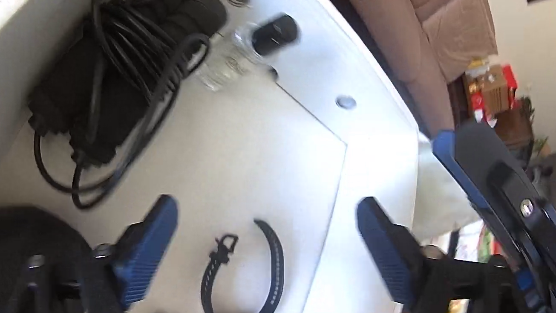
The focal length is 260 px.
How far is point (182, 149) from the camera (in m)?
0.183
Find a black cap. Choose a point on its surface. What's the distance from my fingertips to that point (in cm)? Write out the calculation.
Where the fingertips would meet: at (267, 192), depth: about 13.1 cm
Black cap: at (281, 32), depth: about 13.3 cm
Ahead = object depth - fingertip depth = 13.3 - 13.1 = 0.2 cm
Right of the fingertips: about 0.8 cm
Down from the fingertips: about -8.3 cm
Total distance = sqrt(ahead^2 + right^2 + down^2) = sqrt(0.2^2 + 0.8^2 + (-8.3)^2) = 8.3 cm
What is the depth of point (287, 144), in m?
0.256
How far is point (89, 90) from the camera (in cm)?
10.8
